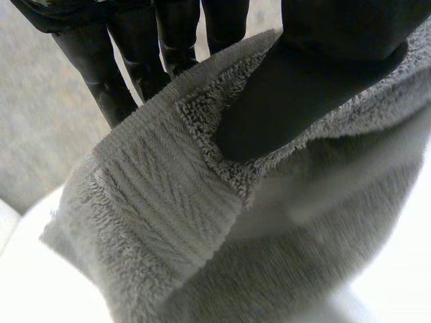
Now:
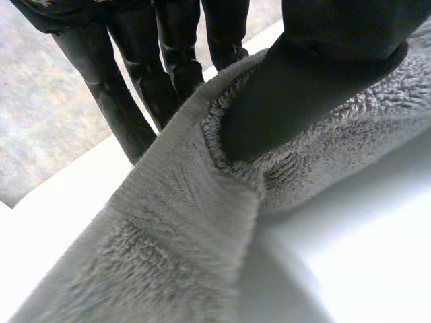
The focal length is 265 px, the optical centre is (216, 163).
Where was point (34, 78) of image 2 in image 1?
[48, 79]
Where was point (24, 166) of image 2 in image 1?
[36, 171]
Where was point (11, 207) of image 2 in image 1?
[21, 215]
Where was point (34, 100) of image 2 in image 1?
[48, 102]
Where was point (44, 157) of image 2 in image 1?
[57, 161]
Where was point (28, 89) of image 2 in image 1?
[43, 90]
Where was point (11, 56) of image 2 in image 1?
[27, 58]
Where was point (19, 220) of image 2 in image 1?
[28, 227]
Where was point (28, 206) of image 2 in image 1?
[39, 212]
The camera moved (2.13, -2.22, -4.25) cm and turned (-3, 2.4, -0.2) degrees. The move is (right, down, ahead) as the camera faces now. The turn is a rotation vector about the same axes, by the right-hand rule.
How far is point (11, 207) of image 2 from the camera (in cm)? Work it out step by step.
Same point in image 1: (21, 215)
Lens distortion: small
Corrected for the turn = (21, 215) rotated by (3, -2.4, 0.2) degrees = (5, 201)
Disparity in x = 5 - 11 = -6 px, too small to triangulate
Depth ≈ 65.1 cm
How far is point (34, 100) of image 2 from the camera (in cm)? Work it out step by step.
Same point in image 1: (48, 102)
Lens distortion: small
Corrected for the turn = (48, 102) rotated by (3, -2.4, 0.2) degrees = (30, 85)
Disparity in y = 85 - 100 = -15 px
Pixels from centre = 85 - 163 = -78 px
Depth = (focal length * move down - pixels from centre * move ahead) / disparity = (265 * (-2.22) - (-78) * (-4.25)) / (-15) = (-588.3 - 331.5) / (-15) = -919.8 / (-15) = 61.3 cm
